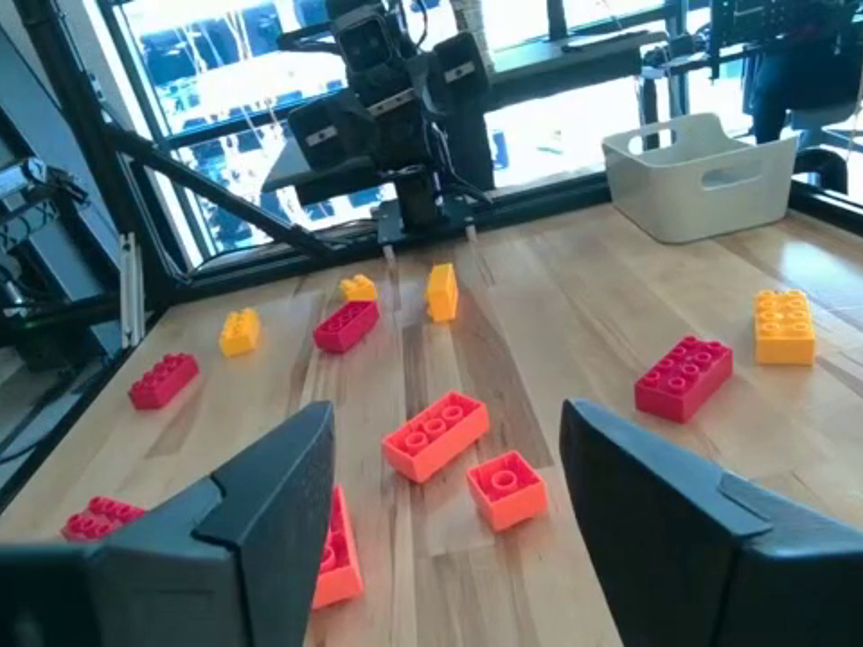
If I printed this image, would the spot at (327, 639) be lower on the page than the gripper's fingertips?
yes
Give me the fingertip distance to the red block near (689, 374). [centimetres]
29.3 centimeters
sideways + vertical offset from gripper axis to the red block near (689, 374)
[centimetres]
16.4 centimeters to the right / 9.6 centimeters down
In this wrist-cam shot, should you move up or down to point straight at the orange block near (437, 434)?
down
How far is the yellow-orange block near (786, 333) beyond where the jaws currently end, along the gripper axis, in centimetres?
25.2 centimeters
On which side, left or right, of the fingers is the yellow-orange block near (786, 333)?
right
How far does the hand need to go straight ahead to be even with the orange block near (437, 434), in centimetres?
22.0 centimeters
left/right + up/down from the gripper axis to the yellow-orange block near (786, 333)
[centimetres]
23.8 centimeters to the right / 8.0 centimeters down
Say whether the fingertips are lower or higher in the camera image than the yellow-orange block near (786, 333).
lower
